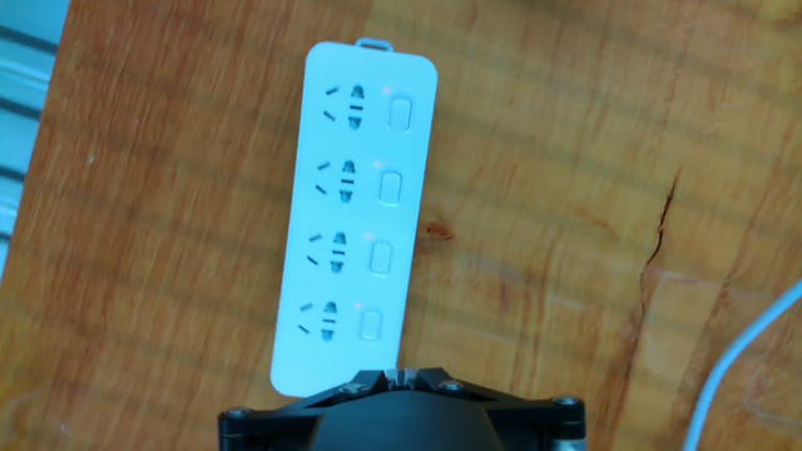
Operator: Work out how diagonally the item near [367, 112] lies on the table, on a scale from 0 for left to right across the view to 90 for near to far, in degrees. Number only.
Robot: 82
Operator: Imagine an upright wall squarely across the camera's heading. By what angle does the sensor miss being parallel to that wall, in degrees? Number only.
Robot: 81
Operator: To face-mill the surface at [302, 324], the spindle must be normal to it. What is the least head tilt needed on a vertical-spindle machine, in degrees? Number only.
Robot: 1
